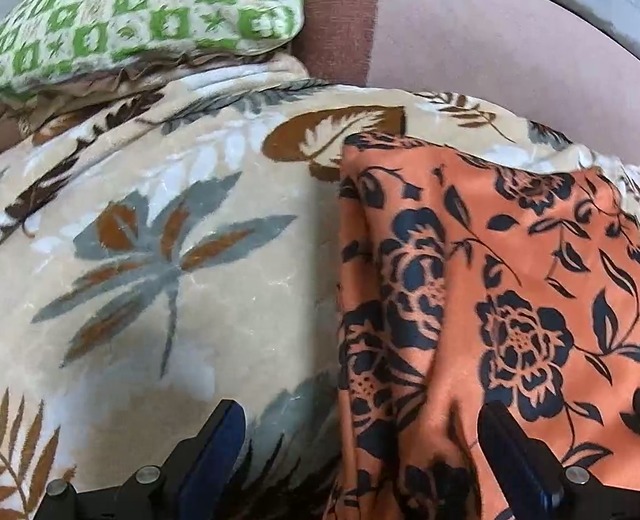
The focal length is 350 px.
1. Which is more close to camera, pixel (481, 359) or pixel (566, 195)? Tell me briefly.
In the comparison between pixel (481, 359) and pixel (566, 195), the closer to the camera is pixel (481, 359).
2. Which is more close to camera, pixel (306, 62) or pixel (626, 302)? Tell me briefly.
In the comparison between pixel (306, 62) and pixel (626, 302), the closer to the camera is pixel (626, 302).
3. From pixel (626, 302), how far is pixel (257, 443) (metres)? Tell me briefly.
A straight line from pixel (626, 302) to pixel (257, 443) would be 0.23 meters long.
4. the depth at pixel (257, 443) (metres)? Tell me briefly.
In camera coordinates, pixel (257, 443) has a depth of 0.15 meters.
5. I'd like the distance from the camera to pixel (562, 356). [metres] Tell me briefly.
Pixel (562, 356) is at a depth of 0.14 meters.
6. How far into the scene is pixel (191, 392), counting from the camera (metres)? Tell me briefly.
The z-distance from the camera to pixel (191, 392) is 0.16 meters.
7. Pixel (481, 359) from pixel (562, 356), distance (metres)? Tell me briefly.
The vector from pixel (481, 359) to pixel (562, 356) has a length of 0.07 meters.
